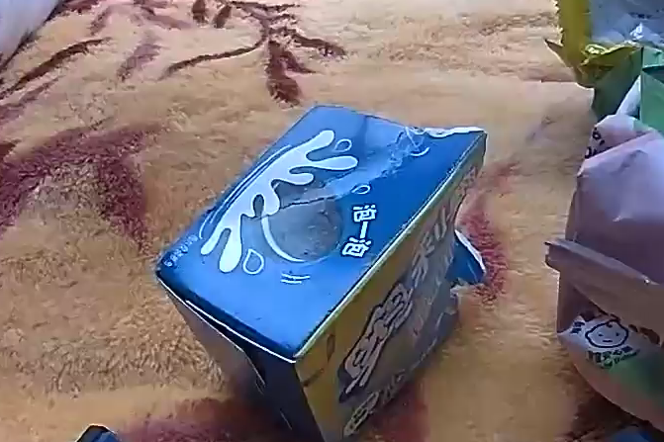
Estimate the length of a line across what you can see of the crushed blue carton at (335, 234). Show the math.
Actual span ≈ 7.3 cm
Edges: (258, 157), (442, 341)
Span in pixels = √((442 - 258)² + (341 - 157)²) = 260 px
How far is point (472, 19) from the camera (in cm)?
35.1
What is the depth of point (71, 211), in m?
0.230
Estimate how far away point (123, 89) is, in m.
0.280
